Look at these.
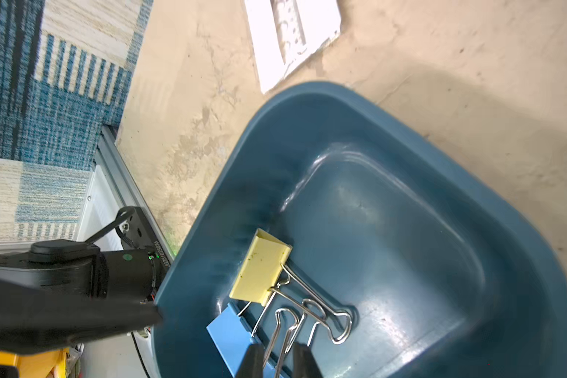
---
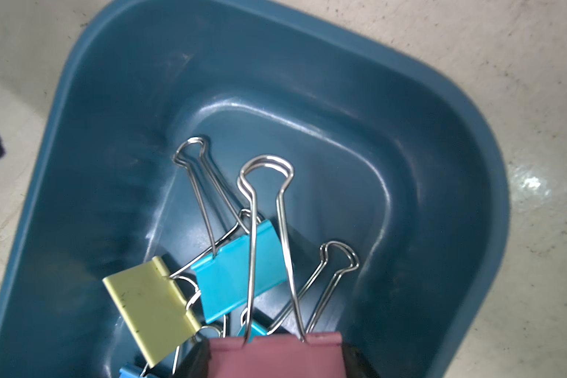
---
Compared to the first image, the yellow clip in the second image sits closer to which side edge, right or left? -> Left
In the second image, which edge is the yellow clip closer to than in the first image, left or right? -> Left
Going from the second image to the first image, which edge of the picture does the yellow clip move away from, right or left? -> Left
